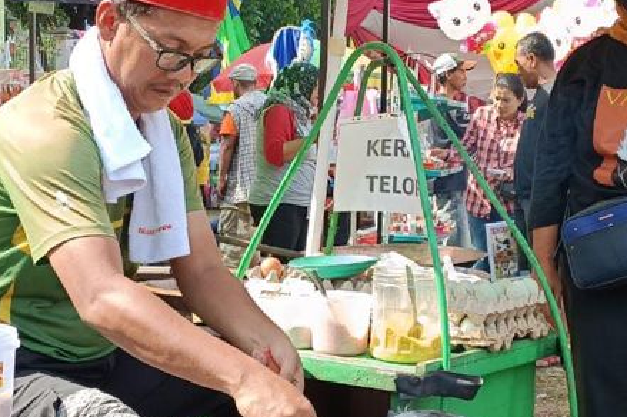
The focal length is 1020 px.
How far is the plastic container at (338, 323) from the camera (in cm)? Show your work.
Edges: (341, 290), (341, 356)
True size ≈ 17.6 cm
Size in pixels = 356 − 290 = 66 px
Depth = focal length × true size / size in pixels = 1020 × 17.6 / 66 = 272.0 cm
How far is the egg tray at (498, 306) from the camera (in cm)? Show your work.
Edges: (449, 325), (551, 326)
True size ≈ 27.4 cm
Size in pixels = √((551 − 449)² + (326 − 325)²) = 102 px
Depth = focal length × true size / size in pixels = 1020 × 27.4 / 102 = 274.0 cm
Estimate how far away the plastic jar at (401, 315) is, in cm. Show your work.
Edges: (402, 257), (402, 363)
True size ≈ 27.6 cm
Size in pixels = 363 − 257 = 106 px
Depth = focal length × true size / size in pixels = 1020 × 27.6 / 106 = 265.6 cm
